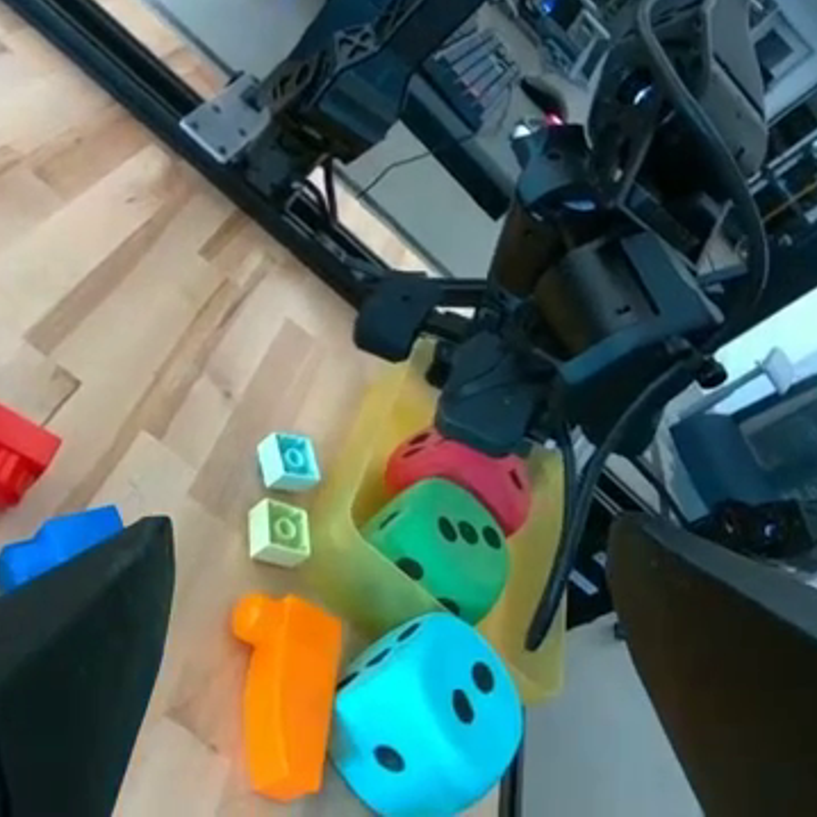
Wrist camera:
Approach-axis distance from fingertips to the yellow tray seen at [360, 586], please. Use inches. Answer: 11.1 in
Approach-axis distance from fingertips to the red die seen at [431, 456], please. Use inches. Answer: 14.1 in
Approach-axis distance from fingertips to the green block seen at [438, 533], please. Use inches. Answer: 11.7 in
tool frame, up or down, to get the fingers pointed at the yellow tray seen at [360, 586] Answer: Down
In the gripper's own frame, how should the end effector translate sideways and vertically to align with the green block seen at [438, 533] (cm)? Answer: Right: 5.4 cm and down: 16.4 cm
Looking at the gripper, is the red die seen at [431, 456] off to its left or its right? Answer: Right
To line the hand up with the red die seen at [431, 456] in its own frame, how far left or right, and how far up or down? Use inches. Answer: Right: 2.2 in and down: 5.5 in
